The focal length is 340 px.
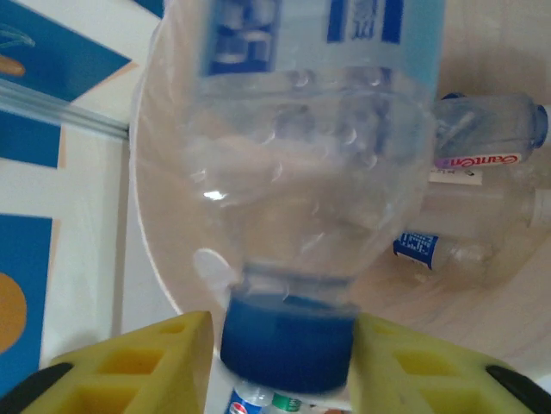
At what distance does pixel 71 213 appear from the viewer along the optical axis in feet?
2.45

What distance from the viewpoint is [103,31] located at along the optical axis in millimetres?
513

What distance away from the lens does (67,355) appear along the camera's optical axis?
67 millimetres

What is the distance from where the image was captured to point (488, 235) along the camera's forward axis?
0.29m

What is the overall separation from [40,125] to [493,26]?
2.666 ft

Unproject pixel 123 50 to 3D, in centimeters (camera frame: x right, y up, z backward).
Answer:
(-25.1, 26.1, -56.0)

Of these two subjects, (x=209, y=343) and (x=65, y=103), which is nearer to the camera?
(x=209, y=343)

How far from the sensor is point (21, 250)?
0.66 metres

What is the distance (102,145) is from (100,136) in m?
0.02

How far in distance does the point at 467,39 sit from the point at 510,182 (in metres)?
0.12

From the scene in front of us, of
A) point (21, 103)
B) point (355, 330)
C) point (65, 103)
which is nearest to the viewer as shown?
point (355, 330)

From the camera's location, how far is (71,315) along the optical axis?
723mm

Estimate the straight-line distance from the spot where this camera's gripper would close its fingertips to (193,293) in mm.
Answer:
104

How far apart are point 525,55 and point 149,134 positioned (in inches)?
10.78

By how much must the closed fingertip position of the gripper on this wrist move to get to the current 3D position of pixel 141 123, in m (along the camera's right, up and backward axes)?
(-0.085, 0.086, -0.120)

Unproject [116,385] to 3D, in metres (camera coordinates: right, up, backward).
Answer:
(-0.028, -0.031, -0.059)

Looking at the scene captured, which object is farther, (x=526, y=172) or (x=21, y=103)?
(x=21, y=103)

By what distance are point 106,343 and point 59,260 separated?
2.543ft

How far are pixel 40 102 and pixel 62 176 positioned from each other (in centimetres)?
15.8

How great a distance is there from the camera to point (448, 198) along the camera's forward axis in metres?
0.29

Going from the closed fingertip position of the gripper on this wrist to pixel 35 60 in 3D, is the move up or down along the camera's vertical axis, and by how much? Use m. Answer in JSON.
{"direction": "up", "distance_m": 0.288}

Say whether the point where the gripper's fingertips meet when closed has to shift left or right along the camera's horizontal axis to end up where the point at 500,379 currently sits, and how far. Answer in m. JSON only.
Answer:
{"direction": "right", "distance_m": 0.039}

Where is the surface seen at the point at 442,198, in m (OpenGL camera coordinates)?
(0.148, 0.007, -0.294)

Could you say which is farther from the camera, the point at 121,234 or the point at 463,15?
the point at 121,234

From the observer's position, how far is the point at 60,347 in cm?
69.9

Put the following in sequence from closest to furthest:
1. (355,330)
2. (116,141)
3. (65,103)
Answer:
(355,330)
(65,103)
(116,141)

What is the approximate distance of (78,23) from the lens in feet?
1.63
